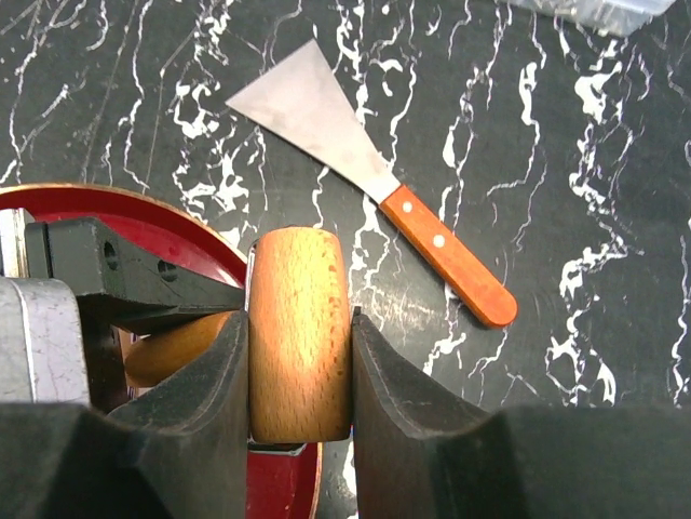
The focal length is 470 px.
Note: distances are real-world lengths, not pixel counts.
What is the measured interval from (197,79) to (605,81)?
1.038 ft

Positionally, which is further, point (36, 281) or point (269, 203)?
point (269, 203)

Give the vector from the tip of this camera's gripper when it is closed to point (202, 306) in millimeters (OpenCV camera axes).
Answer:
(-32, -2, 15)

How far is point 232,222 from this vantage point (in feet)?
1.013

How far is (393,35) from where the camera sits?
359 mm

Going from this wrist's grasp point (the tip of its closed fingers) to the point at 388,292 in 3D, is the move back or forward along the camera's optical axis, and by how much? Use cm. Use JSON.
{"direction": "forward", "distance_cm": 17.0}

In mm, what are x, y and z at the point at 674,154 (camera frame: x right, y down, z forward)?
(256, -82, 383)

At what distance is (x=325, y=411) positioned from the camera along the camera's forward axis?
0.398 feet

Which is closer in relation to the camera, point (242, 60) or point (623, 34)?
point (242, 60)

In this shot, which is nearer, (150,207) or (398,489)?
(398,489)

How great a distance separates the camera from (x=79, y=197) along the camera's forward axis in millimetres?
275

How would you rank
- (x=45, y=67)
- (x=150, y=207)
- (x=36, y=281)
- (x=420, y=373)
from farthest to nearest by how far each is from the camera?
1. (x=45, y=67)
2. (x=150, y=207)
3. (x=420, y=373)
4. (x=36, y=281)

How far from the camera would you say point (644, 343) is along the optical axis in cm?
34.4

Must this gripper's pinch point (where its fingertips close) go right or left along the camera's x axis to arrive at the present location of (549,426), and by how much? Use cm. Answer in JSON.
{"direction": "right", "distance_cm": 3.4}

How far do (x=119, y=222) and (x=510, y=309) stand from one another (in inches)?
10.19

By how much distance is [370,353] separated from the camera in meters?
0.109

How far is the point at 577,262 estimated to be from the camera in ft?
1.143

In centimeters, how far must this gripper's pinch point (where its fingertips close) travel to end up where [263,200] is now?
18.1

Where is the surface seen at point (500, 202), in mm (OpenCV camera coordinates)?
(111, -41, 347)

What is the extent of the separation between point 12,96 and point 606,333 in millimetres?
440

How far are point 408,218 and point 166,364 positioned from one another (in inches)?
7.76

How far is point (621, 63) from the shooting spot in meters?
0.392

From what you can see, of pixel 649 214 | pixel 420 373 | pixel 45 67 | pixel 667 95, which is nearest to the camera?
pixel 420 373

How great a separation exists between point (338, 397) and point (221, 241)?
0.177 m

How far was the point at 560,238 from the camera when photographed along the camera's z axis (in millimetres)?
350

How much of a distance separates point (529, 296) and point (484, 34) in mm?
207

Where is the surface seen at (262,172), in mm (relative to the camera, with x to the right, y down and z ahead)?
(-57, -60, 319)
